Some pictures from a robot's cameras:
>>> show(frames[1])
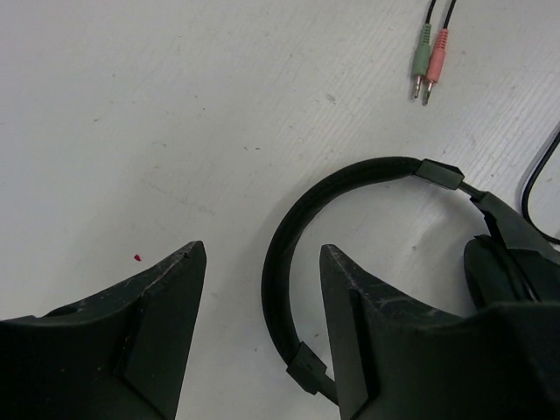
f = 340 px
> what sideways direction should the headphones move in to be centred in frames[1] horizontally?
left
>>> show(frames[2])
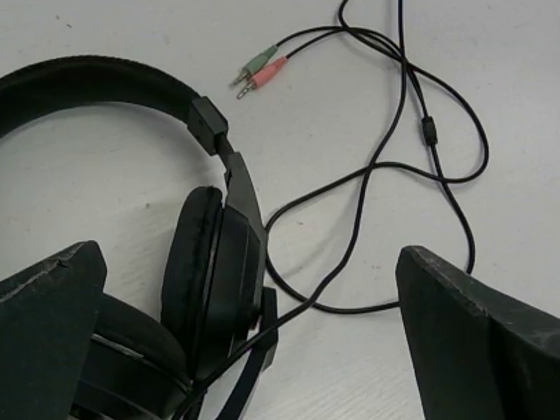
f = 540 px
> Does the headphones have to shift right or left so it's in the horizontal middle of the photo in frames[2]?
right
